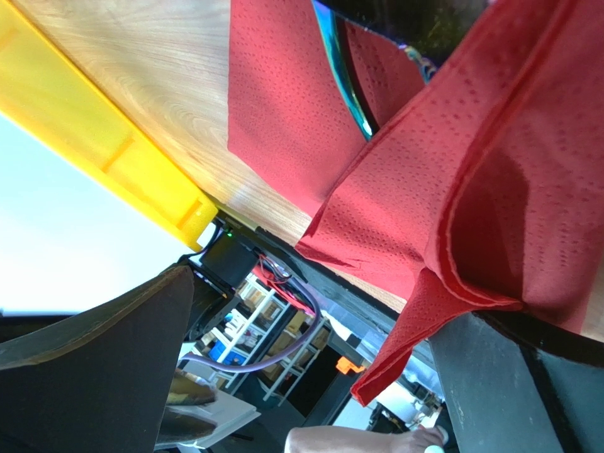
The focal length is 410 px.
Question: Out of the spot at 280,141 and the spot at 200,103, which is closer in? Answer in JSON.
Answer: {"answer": "spot at 280,141"}

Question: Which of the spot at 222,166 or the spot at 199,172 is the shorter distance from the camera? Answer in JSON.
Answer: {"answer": "spot at 222,166"}

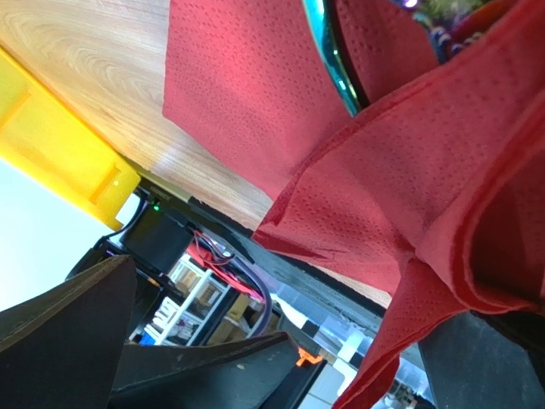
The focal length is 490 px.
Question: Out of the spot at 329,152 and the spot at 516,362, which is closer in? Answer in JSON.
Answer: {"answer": "spot at 516,362"}

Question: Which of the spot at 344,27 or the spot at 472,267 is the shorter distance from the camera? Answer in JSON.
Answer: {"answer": "spot at 344,27"}

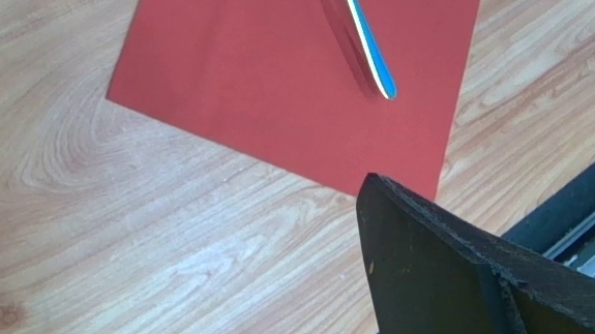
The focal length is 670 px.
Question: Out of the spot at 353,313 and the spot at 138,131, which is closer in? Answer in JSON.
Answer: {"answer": "spot at 138,131"}

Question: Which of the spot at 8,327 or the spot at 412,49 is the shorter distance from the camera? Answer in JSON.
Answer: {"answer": "spot at 8,327"}

